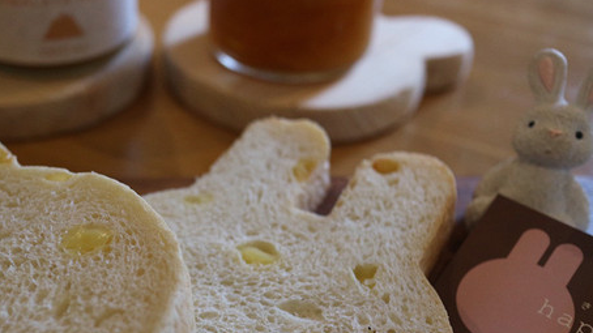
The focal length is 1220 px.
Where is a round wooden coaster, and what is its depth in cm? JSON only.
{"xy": [333, 101], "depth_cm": 49.3}
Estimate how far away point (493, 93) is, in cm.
54.6
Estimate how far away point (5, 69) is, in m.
0.505
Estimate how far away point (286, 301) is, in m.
0.373
